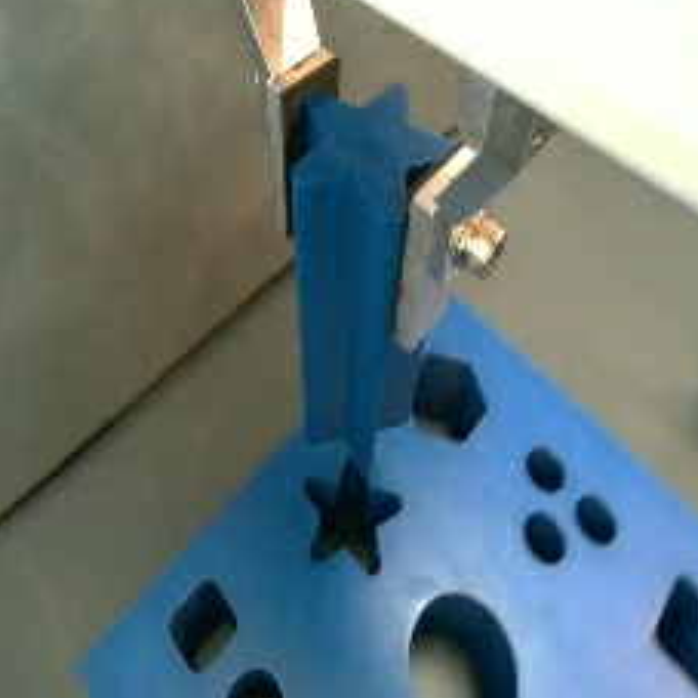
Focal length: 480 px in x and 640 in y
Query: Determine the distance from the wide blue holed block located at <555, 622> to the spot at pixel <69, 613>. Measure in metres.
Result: Straight line: 0.230 metres.
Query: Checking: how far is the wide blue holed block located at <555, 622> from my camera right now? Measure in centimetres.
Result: That's 19.9 centimetres.
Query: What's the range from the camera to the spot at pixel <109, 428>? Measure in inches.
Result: I'd say 11.3 inches.
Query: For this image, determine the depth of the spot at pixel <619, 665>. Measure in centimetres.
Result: It's about 19.3 centimetres away.
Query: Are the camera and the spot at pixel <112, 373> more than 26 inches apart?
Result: No.
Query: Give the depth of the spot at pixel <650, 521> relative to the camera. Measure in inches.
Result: 8.8 inches from the camera.
